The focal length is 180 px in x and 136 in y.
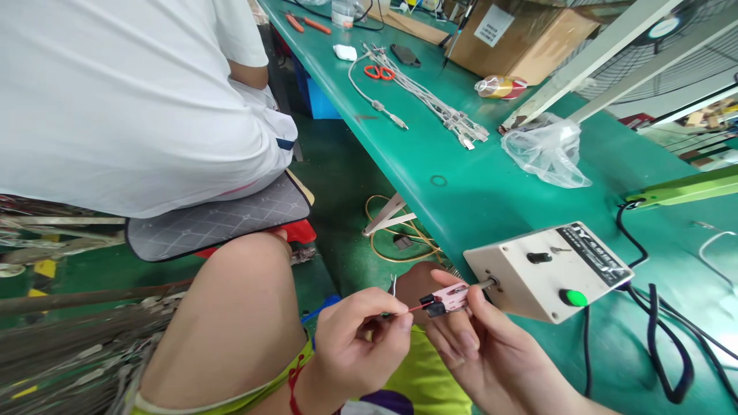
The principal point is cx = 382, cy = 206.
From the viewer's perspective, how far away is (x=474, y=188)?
0.312 meters

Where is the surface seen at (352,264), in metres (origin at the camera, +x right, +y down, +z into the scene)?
(-0.155, 0.400, 0.930)

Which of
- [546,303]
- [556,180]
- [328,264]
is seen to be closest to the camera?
[546,303]

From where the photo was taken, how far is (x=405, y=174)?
11.63 inches

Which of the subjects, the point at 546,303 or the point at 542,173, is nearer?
the point at 546,303

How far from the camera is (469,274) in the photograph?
0.225 meters

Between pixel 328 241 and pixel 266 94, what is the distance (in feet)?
2.693

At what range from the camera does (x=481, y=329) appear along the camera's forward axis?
0.529ft

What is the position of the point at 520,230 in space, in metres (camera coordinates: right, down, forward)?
(0.216, 0.051, 0.282)

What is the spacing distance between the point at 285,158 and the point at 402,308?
1.670ft

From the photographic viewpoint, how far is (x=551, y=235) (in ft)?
0.698

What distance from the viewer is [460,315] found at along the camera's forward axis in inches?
6.31

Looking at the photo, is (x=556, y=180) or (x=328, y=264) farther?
(x=328, y=264)

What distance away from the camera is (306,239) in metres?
0.901

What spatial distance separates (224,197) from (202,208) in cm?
8.6

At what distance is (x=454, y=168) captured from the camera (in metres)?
0.336

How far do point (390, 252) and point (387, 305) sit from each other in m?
0.904

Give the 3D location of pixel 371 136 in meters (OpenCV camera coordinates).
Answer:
(-0.021, -0.169, 0.328)

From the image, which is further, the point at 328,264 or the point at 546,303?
the point at 328,264

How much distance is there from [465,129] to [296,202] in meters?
0.484

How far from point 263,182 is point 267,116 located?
19.9 cm

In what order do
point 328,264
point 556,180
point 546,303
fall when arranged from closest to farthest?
1. point 546,303
2. point 556,180
3. point 328,264

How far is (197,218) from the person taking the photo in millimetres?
420
